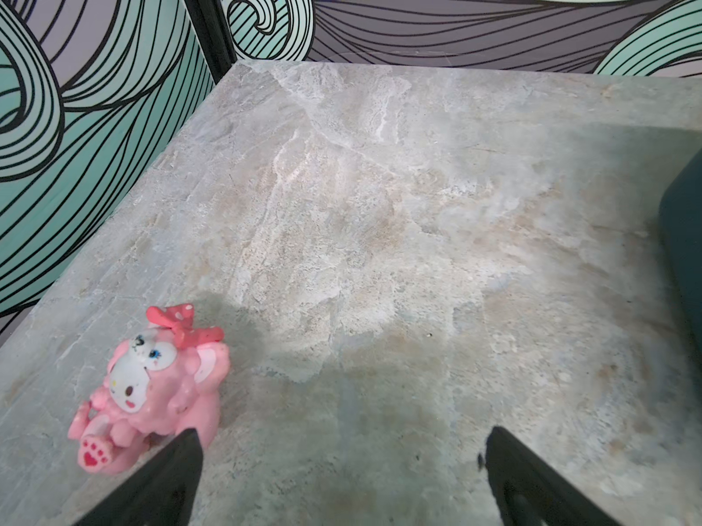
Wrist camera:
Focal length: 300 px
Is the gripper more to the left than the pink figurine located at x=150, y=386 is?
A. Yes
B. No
B. No
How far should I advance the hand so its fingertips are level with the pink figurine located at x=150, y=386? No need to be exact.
1 inch
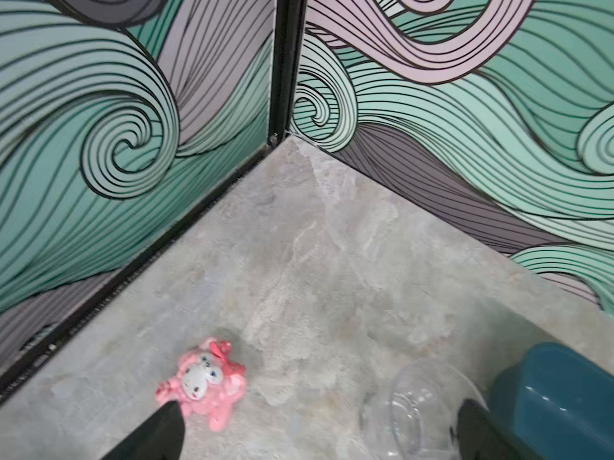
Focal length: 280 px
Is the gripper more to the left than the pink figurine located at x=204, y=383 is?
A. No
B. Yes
A. No
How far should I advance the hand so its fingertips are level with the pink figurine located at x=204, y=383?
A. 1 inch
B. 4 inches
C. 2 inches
B. 4 inches
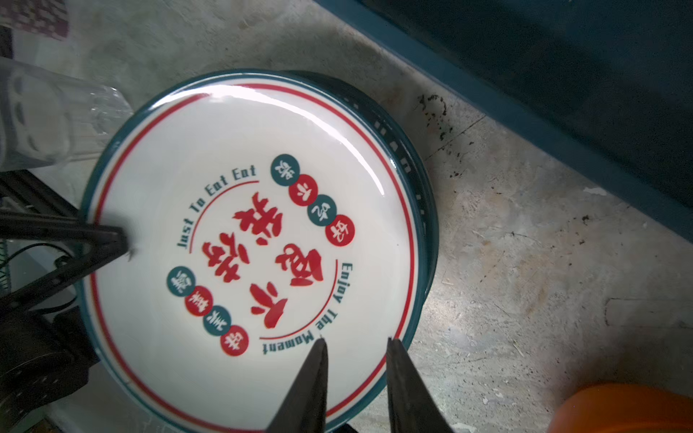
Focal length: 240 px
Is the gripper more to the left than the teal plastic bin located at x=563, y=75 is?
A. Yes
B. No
A. Yes
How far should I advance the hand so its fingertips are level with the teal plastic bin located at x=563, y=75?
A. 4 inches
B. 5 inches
A. 4 inches
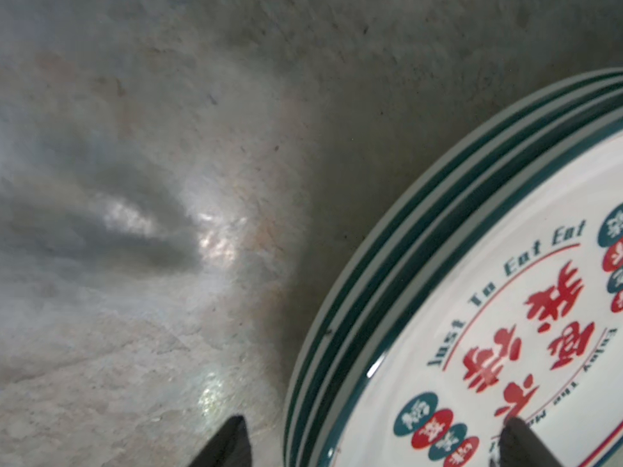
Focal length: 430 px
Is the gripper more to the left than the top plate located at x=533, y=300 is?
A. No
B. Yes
B. Yes
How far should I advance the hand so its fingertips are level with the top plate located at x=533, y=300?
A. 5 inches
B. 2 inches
B. 2 inches
